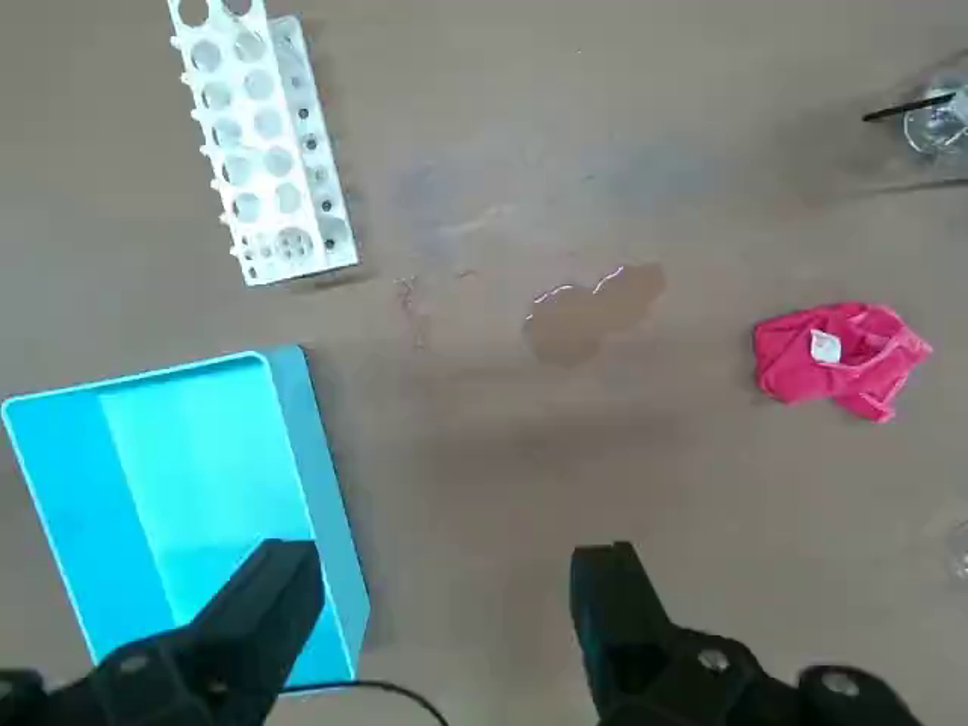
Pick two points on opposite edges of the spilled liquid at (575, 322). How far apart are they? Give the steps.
Real span ≈ 13.1 cm
Opposite edges: (527, 339), (659, 295)
Span in the image = sqrt((659 - 527)^2 + (339 - 295)^2) = 139 px
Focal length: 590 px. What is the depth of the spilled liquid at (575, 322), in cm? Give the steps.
Depth = focal length * real span / span in the image = 590 * 13.1 / 139 = 55.6 cm
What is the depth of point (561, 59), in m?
0.514
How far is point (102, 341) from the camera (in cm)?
58.5
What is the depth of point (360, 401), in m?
0.586
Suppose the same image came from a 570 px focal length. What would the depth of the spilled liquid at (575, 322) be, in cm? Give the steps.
Depth = focal length * real span / span in the image = 570 * 13.1 / 139 = 53.7 cm
